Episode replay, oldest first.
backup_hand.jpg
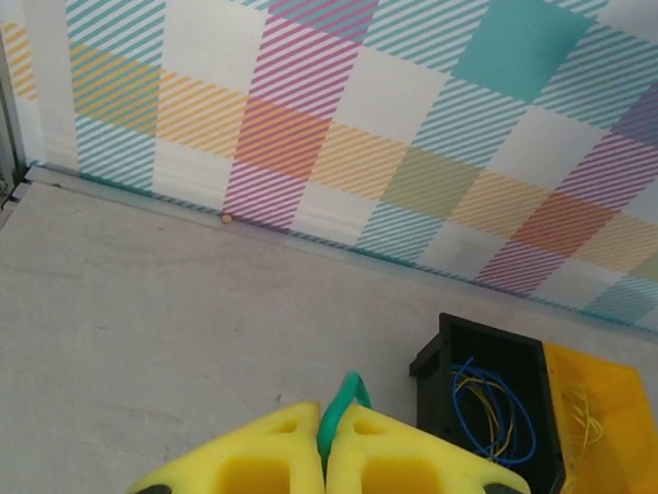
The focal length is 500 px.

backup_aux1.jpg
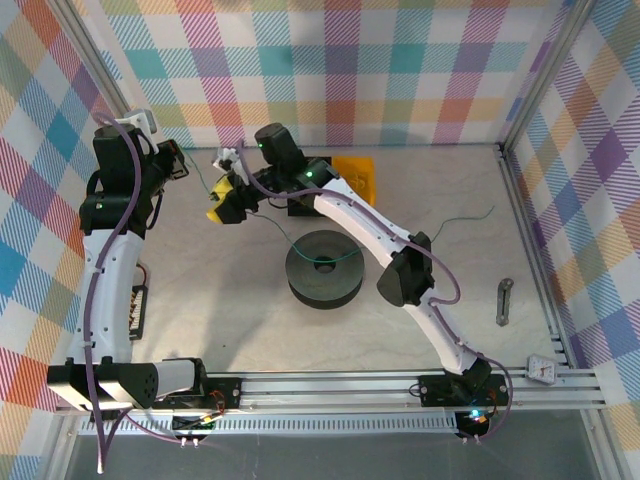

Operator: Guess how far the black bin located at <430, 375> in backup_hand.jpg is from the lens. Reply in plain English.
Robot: Approximately 20.3 inches.
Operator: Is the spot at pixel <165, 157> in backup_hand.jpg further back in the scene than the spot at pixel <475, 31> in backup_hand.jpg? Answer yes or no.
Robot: yes
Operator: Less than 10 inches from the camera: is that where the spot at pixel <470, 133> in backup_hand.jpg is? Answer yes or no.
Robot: no
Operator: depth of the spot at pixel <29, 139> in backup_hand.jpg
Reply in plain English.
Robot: Close to 21.9 inches.
